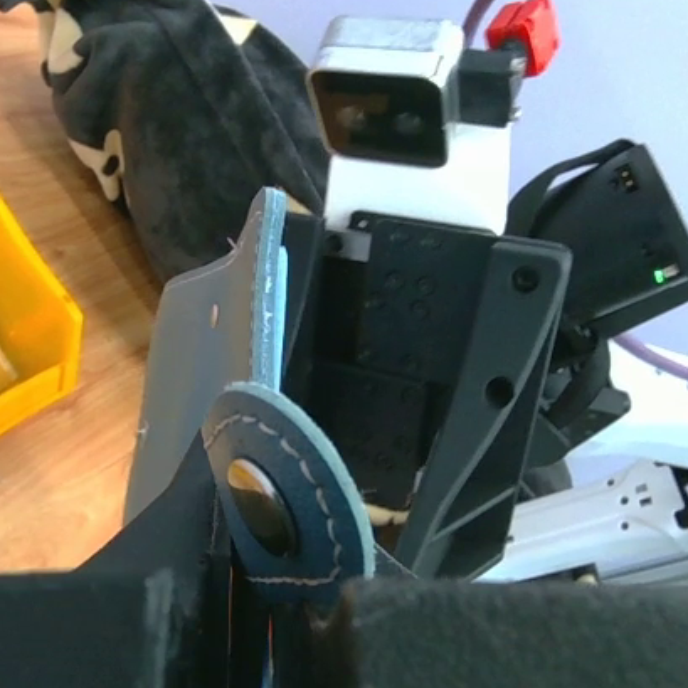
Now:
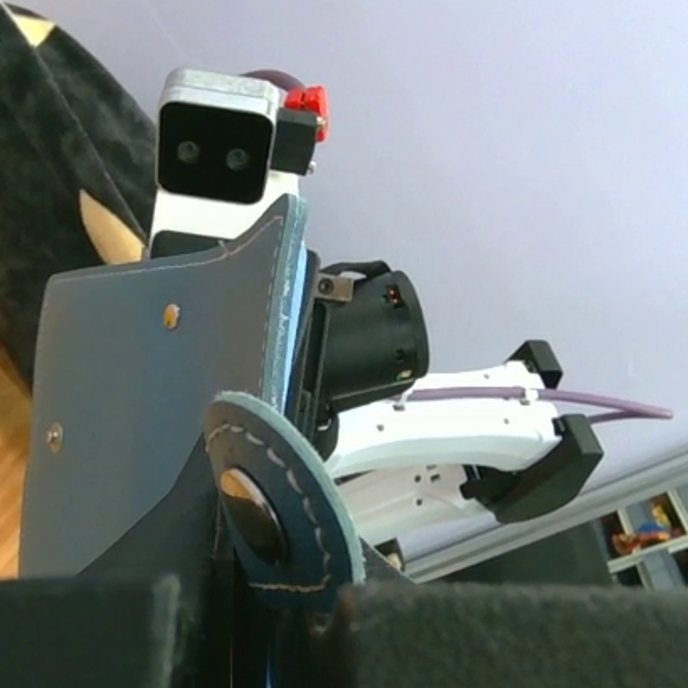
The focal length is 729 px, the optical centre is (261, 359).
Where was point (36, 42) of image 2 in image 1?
[239, 41]
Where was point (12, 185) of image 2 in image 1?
[211, 184]
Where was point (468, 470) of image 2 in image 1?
out of view
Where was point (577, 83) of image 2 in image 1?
out of view
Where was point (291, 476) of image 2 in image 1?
on the gripper
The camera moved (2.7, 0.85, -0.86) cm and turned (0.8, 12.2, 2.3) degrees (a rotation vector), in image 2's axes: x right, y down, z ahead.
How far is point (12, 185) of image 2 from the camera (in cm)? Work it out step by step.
Match in image 1: (211, 184)
Lens distortion: small
With the camera's turn undone = (211, 184) rotated by (-0.8, -12.2, -2.3) degrees = (44, 194)
Disparity in x = 44 - 12 = 32 px
Pixels from centre = 44 - 261 = -217 px
Depth = (focal length × move right - pixels from centre × move ahead) / disparity = (729 × 2.7 - (-217) × (-0.86)) / 32 = (1968.3 - 186.62) / 32 = 1781.68 / 32 = 55.7 cm
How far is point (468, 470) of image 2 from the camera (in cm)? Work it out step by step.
Match in image 1: out of view, so can't triangulate
Depth ≈ 53.6 cm
